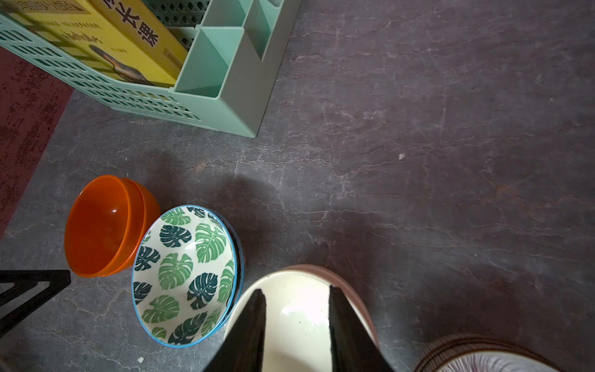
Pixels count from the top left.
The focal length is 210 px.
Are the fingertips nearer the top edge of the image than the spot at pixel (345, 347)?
yep
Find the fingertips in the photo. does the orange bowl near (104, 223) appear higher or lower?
higher
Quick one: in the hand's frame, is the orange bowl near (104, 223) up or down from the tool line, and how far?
down by 8.6 centimetres
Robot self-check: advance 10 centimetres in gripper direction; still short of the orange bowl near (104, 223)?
yep
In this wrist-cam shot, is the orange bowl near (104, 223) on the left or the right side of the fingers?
left
